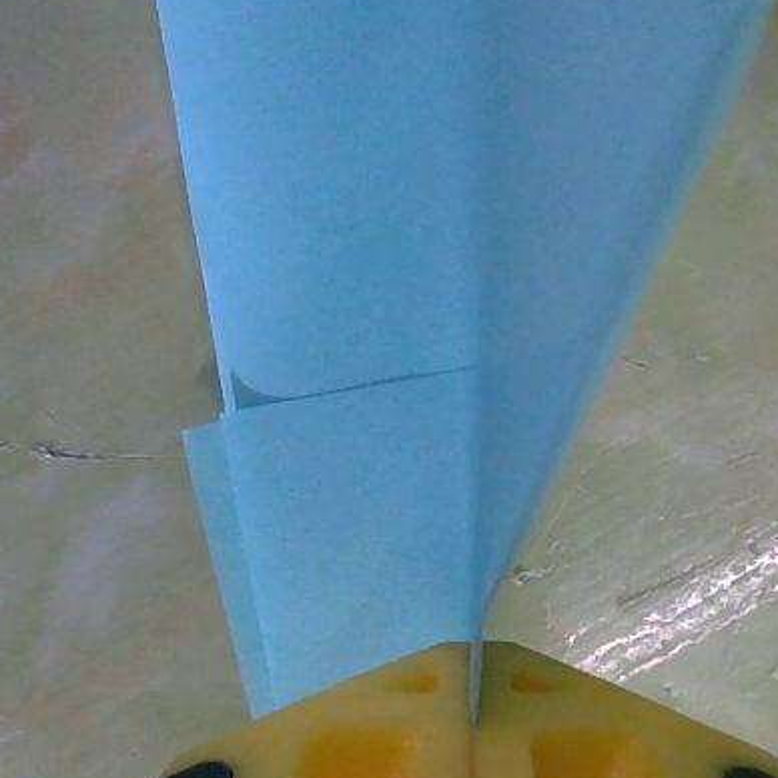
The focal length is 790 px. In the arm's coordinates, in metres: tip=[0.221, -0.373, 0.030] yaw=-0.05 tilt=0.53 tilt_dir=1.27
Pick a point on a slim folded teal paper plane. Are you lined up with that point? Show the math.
Slim folded teal paper plane: at (426, 211)
Where the gripper would land: (459, 602)
Error right in the image ≈ -0.006 m
Error up in the image ≈ 0.054 m
Image right, in the arm's axes = (cos(yaw), sin(yaw)) = (cos(-0.05), sin(-0.05)) = (0.999, -0.050)
Image up, in the arm's axes = (-sin(yaw), cos(yaw)) = (0.050, 0.999)
Move = error right × image right + error up × image up = -0.006 × (0.999, -0.050) + 0.054 × (0.050, 0.999) = (-0.003, 0.054) m
Goal = tip + move = (0.221, -0.373) + (-0.003, 0.054) = (0.218, -0.319) m
Length of the move = √((-0.003)² + 0.054²) = 0.054 m
Lined up (within 0.02 m)? 0.054 ≥ 0.02, so no
